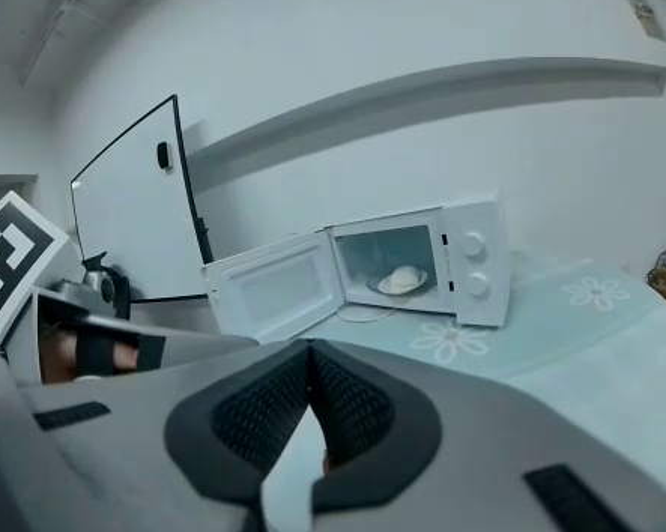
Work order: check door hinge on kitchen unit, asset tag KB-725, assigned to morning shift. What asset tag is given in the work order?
KB-725
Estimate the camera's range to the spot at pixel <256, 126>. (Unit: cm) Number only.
82.0
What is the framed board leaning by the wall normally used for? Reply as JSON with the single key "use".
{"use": "writing and drawing with markers"}
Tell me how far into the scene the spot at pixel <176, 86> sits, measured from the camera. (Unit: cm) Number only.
79.2
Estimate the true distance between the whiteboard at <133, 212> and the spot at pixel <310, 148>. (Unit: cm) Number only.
95.4
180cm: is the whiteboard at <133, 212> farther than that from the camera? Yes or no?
no
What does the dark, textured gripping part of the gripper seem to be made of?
rubber or soft plastic
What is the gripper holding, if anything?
nothing
